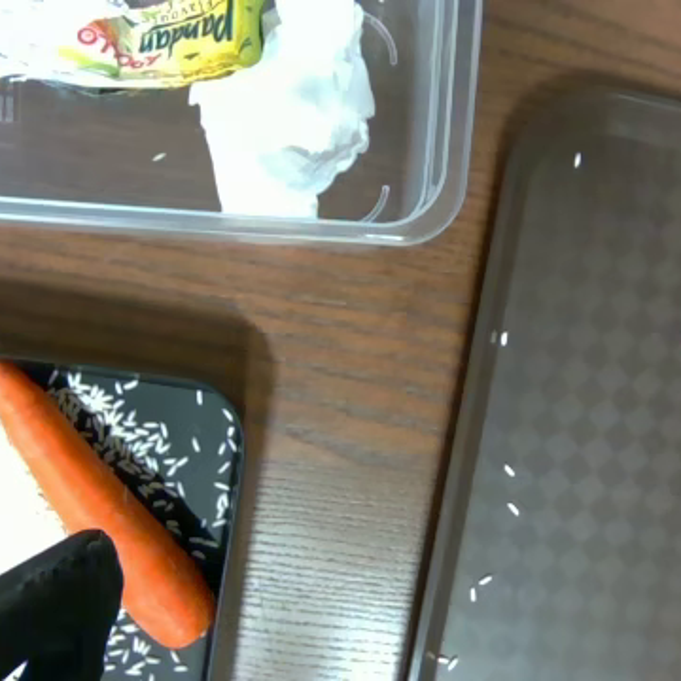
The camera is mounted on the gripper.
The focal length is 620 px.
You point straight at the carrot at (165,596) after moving 98 millimetres left and 128 millimetres down.
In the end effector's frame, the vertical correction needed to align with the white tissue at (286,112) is 46 millimetres up.
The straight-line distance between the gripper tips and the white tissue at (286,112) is 203 millimetres.
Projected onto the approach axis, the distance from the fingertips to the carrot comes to 104 millimetres.
